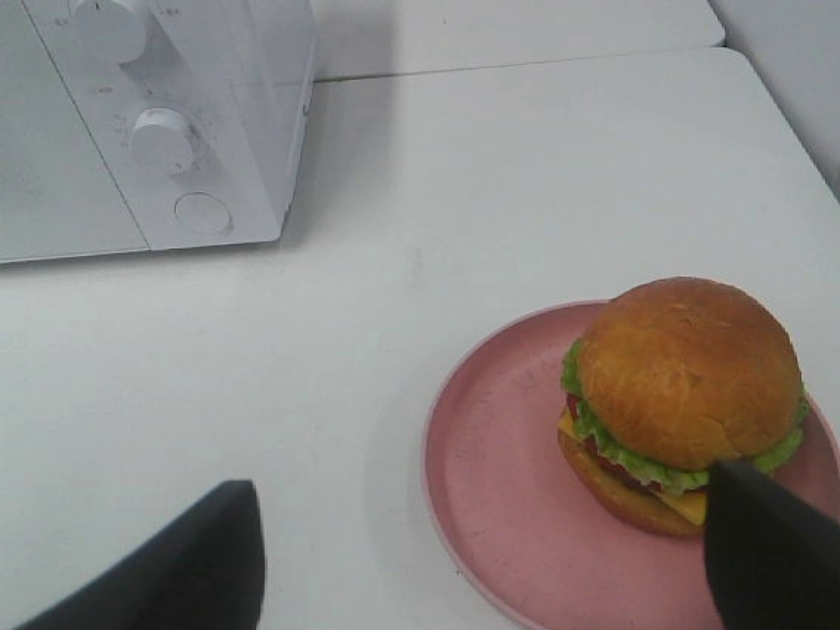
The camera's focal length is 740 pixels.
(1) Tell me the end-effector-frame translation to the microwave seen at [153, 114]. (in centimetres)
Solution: The fingertips need to go 18.6 centimeters left, 3.8 centimeters up and 36.5 centimeters forward.
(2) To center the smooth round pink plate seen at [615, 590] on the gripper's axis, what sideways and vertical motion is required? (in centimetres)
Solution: Adjust 6.7 centimeters right and 16.6 centimeters down.
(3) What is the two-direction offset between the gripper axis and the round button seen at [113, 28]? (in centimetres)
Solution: Adjust 18.7 centimeters left and 8.4 centimeters up.
